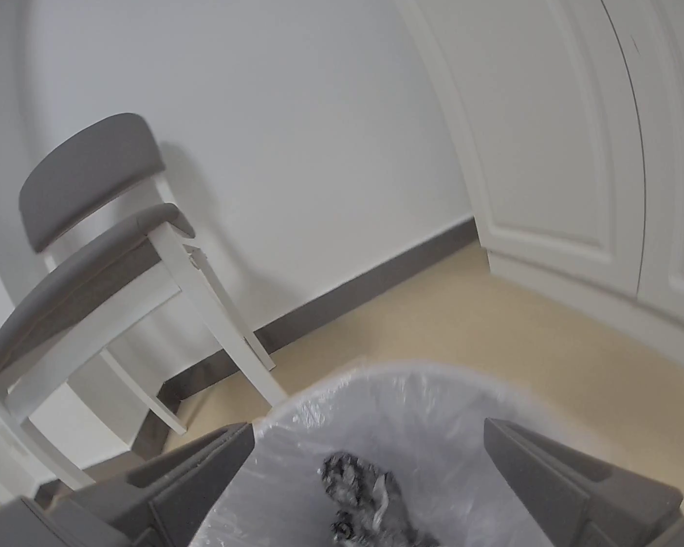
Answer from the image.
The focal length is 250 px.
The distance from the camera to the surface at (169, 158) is 58.2 cm.
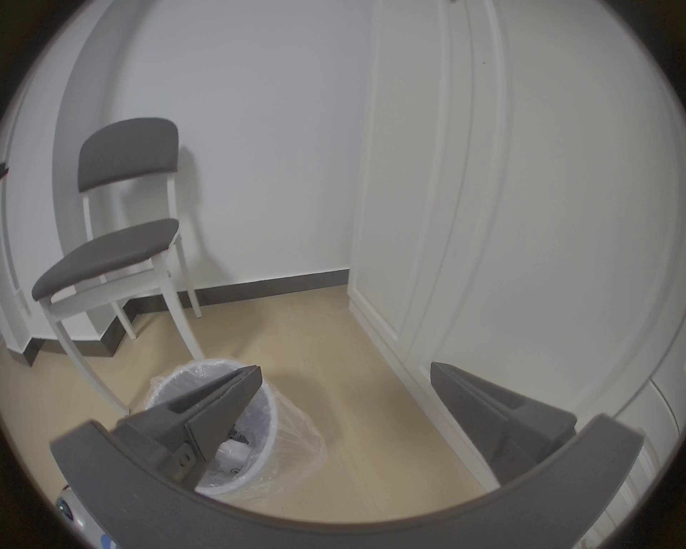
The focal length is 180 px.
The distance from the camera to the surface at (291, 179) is 69.2 cm.
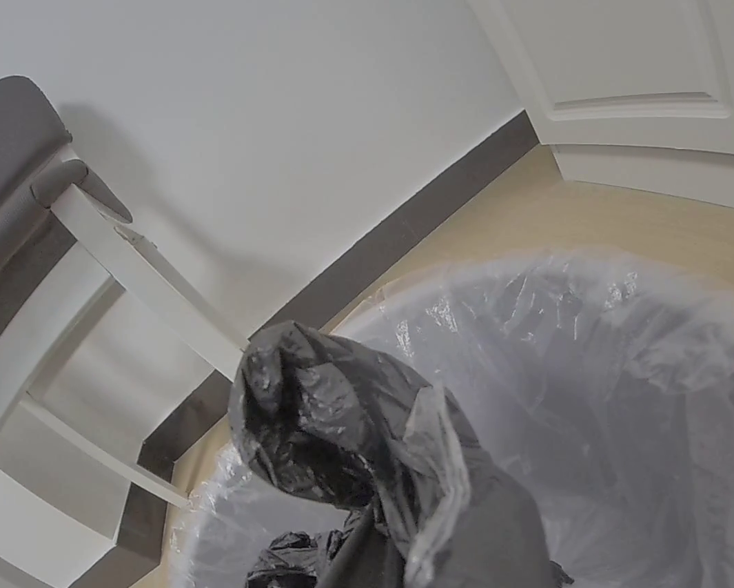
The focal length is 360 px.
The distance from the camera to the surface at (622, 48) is 30.9 cm.
